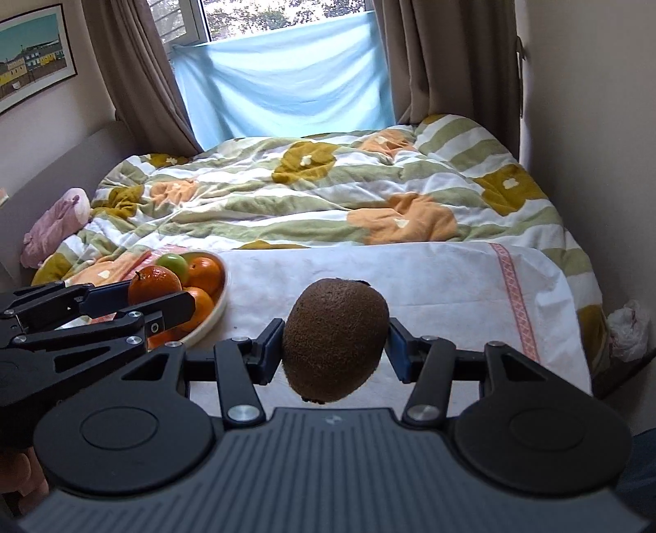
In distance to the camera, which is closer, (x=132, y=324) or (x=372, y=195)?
(x=132, y=324)

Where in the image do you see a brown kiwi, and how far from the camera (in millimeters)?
[334, 340], 111 millimeters

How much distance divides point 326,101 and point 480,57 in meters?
0.804

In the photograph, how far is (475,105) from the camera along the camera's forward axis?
1154 millimetres

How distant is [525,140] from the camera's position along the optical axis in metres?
1.146

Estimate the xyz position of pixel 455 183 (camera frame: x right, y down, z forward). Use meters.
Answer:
(0.355, -0.197, 0.809)

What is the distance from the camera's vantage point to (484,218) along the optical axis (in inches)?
28.20

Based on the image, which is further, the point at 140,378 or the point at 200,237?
the point at 200,237

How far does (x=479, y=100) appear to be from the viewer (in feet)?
3.739

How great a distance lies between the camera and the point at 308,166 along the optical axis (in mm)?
1039

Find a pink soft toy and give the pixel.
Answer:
(53,226)

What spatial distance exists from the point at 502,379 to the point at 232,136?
1.823 meters

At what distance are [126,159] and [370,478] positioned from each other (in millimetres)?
1681

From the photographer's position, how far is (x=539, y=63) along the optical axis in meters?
0.822

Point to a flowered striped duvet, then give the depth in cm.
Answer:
(308, 193), 95.6 cm

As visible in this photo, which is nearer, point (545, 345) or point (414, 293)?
point (545, 345)

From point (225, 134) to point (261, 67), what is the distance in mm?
465

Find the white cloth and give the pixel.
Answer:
(431, 279)

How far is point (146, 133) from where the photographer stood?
1.446 m

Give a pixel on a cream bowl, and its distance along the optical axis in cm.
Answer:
[219,306], 36.5 cm

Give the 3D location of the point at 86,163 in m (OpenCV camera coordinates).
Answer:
(-1.233, -0.445, 1.121)

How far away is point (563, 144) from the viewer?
2.705 ft

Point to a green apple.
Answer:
(173, 263)
